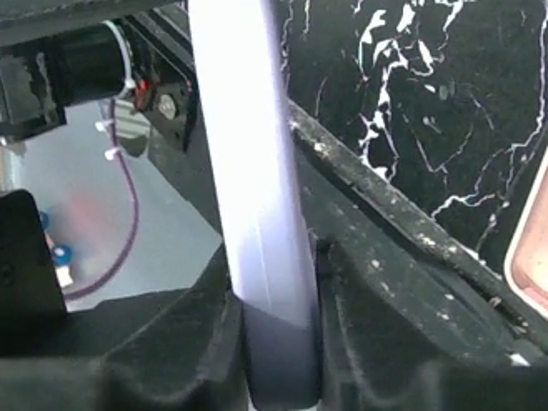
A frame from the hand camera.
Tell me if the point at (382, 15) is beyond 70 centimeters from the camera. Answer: nope
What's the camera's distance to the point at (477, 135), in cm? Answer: approximately 29.9 centimeters
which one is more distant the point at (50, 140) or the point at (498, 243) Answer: the point at (50, 140)
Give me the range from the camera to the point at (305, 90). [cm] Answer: approximately 38.3 centimeters
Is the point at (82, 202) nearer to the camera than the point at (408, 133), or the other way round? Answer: the point at (408, 133)
